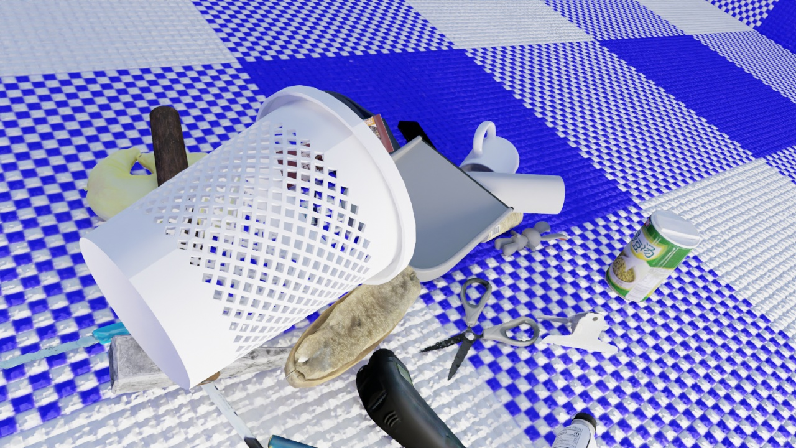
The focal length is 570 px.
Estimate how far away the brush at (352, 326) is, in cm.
55.3
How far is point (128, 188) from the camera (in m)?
0.602
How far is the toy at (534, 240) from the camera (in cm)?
79.6
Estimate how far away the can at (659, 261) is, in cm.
76.8
